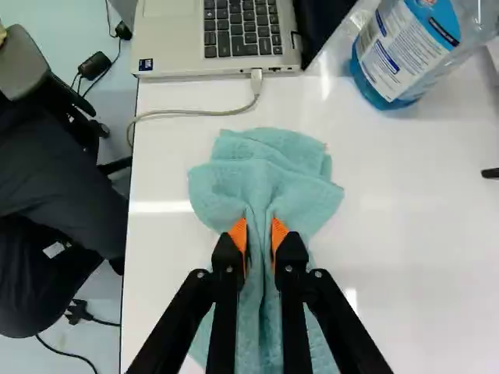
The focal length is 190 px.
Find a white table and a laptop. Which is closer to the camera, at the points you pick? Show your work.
White table: at (420, 234), depth ≈ 21.8 cm
Laptop: at (175, 47), depth ≈ 24.2 cm
Comparison: 21.8 < 24.2
Closer: white table
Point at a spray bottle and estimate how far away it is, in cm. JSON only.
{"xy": [394, 62], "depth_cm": 19.2}
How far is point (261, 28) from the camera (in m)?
0.249
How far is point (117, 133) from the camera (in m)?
1.049
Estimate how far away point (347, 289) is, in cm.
20.4
